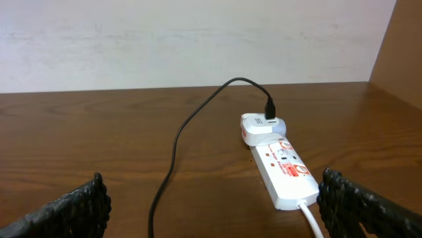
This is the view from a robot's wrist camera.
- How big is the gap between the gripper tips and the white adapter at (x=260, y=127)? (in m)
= 0.262
